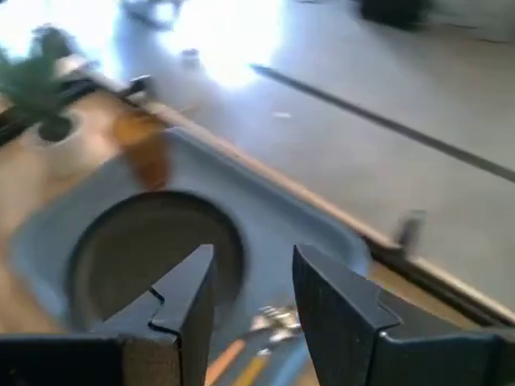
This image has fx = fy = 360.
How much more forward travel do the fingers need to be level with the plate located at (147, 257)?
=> 35.8cm along the approach axis.
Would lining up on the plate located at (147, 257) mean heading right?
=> no
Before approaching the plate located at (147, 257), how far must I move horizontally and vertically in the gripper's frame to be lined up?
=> It's 12.4cm left and 20.7cm down.
